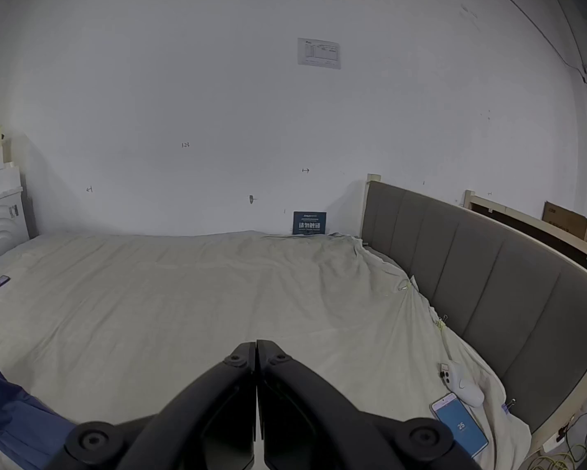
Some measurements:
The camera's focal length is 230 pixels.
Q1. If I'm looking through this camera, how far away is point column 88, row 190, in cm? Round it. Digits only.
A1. 99

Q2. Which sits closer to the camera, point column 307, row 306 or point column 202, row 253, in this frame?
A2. point column 307, row 306

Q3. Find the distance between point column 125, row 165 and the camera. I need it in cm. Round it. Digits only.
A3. 100

